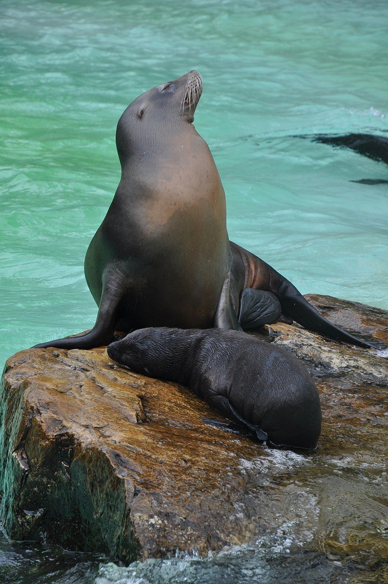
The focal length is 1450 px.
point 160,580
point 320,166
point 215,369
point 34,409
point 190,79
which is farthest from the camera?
point 320,166

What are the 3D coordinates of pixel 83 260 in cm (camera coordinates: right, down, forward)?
(-119, -34, 1570)

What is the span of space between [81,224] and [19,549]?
12576 mm

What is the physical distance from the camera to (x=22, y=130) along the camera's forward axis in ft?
75.3

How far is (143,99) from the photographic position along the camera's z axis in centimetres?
806

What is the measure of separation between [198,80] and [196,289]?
4.14 ft

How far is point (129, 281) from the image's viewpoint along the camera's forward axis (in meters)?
7.41

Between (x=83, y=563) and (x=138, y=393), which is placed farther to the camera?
(x=138, y=393)

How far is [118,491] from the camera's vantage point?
14.5 feet

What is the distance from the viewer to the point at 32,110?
24.7 m

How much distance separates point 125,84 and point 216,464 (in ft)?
74.5

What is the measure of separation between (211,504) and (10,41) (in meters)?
27.5

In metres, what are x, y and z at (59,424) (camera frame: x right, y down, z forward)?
(-0.47, 0.46, 5.06)

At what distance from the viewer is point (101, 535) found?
4582mm

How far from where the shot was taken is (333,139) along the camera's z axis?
23.1 meters

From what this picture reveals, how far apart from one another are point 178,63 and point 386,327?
66.3 ft

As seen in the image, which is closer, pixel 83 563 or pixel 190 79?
pixel 83 563

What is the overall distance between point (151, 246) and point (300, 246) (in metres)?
9.61

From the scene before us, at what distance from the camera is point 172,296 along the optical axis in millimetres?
7562

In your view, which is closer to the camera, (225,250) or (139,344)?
(139,344)

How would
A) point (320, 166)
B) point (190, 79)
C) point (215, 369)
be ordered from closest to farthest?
point (215, 369)
point (190, 79)
point (320, 166)

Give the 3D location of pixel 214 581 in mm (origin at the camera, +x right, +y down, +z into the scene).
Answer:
(57, 801, 4020)

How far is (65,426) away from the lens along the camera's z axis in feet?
16.5
